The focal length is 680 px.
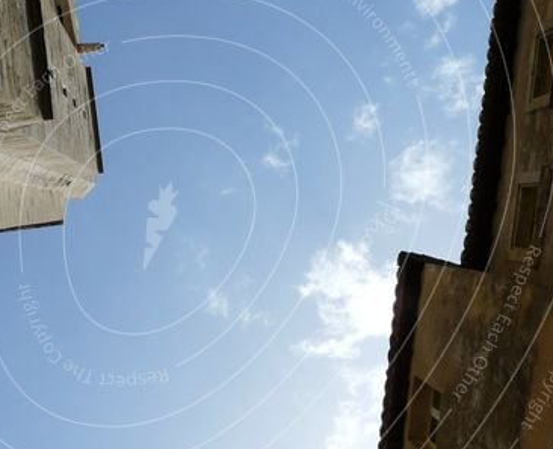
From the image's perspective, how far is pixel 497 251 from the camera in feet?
40.4

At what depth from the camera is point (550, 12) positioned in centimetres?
1176

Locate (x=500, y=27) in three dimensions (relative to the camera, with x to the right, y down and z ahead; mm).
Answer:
(3733, -3339, 12851)

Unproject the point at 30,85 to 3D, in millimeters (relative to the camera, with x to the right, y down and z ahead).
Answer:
(-3372, -1904, 9039)

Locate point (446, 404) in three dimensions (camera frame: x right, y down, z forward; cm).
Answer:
(288, 317, 1241)

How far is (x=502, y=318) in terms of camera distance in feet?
36.5

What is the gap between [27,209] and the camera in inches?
703

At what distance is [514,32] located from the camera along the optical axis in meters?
12.8

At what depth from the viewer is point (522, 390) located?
1020 cm

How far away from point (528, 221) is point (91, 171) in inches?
532

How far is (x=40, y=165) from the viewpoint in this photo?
49.9 feet

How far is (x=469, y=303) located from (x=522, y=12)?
16.4 feet

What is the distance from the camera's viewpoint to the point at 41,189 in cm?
1883

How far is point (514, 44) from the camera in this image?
12840mm
